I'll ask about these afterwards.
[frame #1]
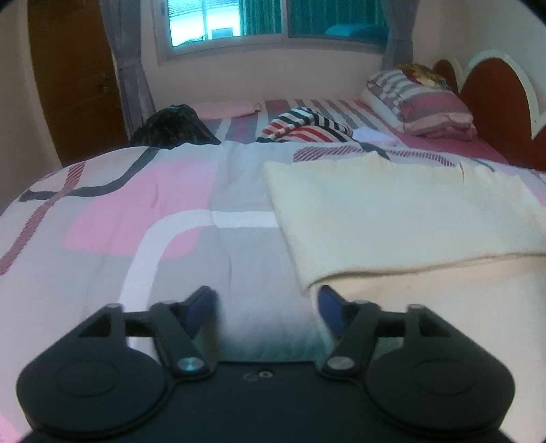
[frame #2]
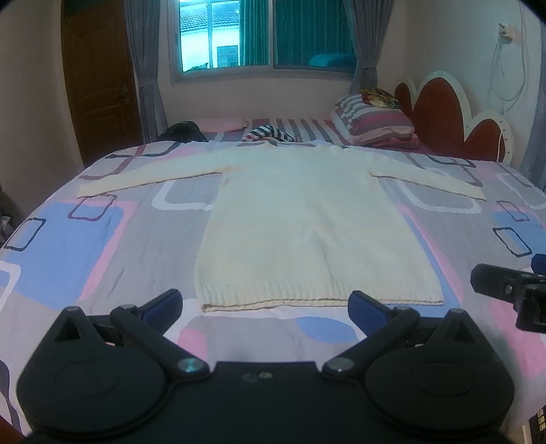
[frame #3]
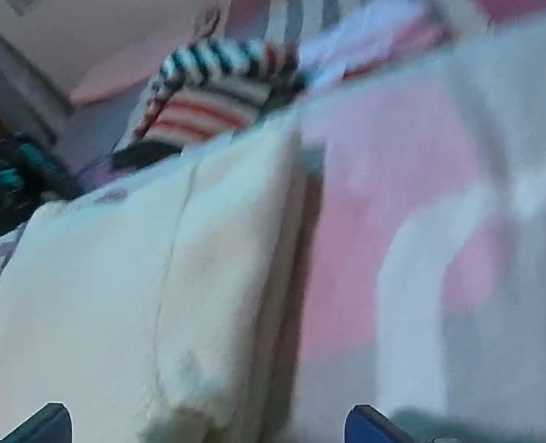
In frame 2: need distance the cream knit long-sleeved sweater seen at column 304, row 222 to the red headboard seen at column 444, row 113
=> Approx. 1620 mm
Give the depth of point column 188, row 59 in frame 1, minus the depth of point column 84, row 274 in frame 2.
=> 1031 mm
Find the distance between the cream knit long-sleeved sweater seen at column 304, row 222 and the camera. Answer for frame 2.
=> Approx. 432 mm
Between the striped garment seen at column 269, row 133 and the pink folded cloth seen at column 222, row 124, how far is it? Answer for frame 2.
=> Approx. 878 mm
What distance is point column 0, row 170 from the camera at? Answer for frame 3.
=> Approx. 911 mm
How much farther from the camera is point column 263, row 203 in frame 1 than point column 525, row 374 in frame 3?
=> 70 mm
